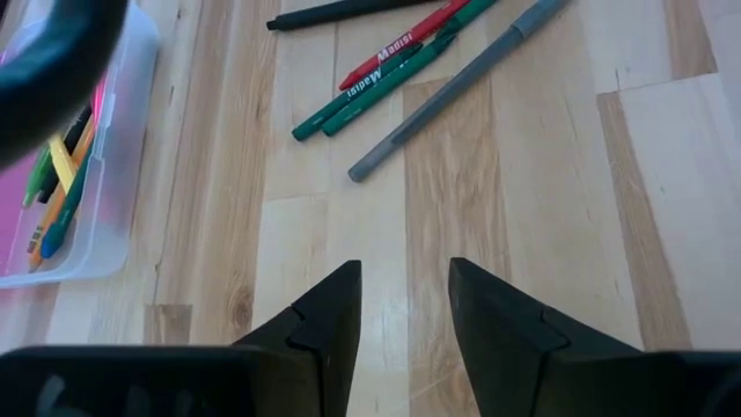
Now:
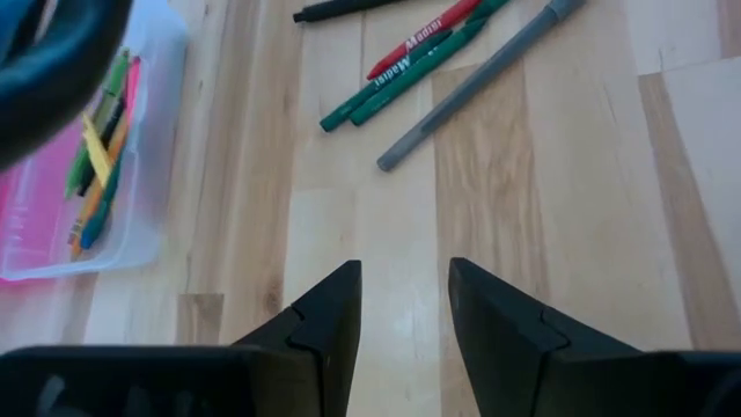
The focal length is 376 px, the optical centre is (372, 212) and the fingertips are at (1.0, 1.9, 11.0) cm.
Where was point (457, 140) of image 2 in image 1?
[427, 151]
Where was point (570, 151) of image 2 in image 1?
[534, 164]
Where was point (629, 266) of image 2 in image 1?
[588, 278]
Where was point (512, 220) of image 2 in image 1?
[479, 230]
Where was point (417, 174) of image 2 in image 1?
[388, 184]
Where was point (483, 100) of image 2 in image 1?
[452, 113]
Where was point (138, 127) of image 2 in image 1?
[104, 134]
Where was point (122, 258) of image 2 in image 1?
[85, 268]
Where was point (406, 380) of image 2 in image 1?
[376, 389]
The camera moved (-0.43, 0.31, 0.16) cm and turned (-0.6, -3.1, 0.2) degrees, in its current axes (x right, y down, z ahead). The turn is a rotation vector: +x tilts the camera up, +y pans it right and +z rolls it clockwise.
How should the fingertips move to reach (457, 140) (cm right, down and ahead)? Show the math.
Match in image 1: (427, 151)
Lens distortion: small
Without the rotation = (427, 151) rotated by (0.6, 3.1, -0.2) degrees = (448, 146)
Shift in x = 448 - 457 = -9 px, too small to triangulate
Depth ≈ 18.6 cm
Right of the camera = (x - centre x) × depth / focal length = (457 - 372) × 18.6 / 376 = 4.2 cm
Down from the camera = (y - centre y) × depth / focal length = (140 - 212) × 18.6 / 376 = -3.6 cm
From the fingertips = (right, down, depth) - fingertips = (4.2, -3.6, 18.6) - (1.0, 1.9, 11.0) = (3.2, -5.5, 7.6) cm
Between the fingers? no
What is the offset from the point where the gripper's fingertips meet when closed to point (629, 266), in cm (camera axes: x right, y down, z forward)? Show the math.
Match in image 1: (588, 278)
Lens distortion: small, but there's too little parallax to triangulate reliably
Depth ≈ 14.3 cm
Right of the camera = (x - centre x) × depth / focal length = (629 - 372) × 14.3 / 376 = 9.8 cm
Down from the camera = (y - centre y) × depth / focal length = (266 - 212) × 14.3 / 376 = 2.1 cm
From the fingertips = (right, down, depth) - fingertips = (9.8, 2.1, 14.3) - (1.0, 1.9, 11.0) = (8.8, 0.2, 3.3) cm
Between the fingers? no
